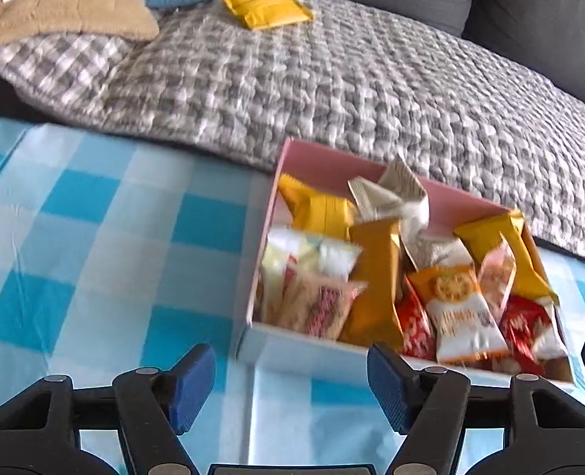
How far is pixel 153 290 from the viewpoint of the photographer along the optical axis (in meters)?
0.28

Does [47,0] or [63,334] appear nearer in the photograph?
[63,334]

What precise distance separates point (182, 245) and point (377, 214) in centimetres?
15.2

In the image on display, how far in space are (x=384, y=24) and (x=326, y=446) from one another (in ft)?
2.25

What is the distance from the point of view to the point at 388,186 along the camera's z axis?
1.192 ft

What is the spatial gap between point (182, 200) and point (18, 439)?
29.1cm

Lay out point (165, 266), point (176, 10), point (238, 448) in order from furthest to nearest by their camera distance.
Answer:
point (176, 10)
point (165, 266)
point (238, 448)

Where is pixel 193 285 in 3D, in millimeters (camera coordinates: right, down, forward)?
(-70, 34, 289)

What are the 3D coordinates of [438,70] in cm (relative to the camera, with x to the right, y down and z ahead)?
(20.9, -24.2, 54.6)

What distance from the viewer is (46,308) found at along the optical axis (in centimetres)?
24.2

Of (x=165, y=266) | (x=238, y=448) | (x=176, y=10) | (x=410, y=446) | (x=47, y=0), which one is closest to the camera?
(x=410, y=446)

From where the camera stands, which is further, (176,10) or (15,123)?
(176,10)

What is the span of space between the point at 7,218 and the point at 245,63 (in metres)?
0.28

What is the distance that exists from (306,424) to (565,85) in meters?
0.99

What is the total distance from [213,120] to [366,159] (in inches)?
5.65

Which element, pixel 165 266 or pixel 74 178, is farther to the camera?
pixel 74 178

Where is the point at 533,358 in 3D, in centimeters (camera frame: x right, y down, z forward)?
(17.0, 8.4, 25.1)

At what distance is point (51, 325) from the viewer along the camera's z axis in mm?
235

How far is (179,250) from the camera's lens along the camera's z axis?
306 mm

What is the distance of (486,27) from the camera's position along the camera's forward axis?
78.1 cm

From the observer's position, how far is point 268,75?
40.5 centimetres

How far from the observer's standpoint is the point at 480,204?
1.260 ft

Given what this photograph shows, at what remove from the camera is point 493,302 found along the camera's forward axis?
0.874 feet
